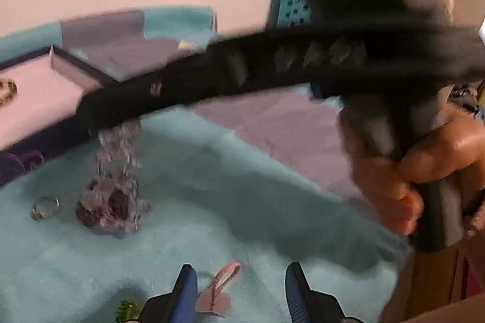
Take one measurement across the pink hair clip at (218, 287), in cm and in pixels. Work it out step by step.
Real size ≈ 2.7 cm
Opposite edges: (210, 314), (225, 265)
Size in pixels = √((225 − 210)² + (314 − 265)²) = 51 px
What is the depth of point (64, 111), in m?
0.240
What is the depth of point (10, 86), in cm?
24.2
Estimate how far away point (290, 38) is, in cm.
7.2
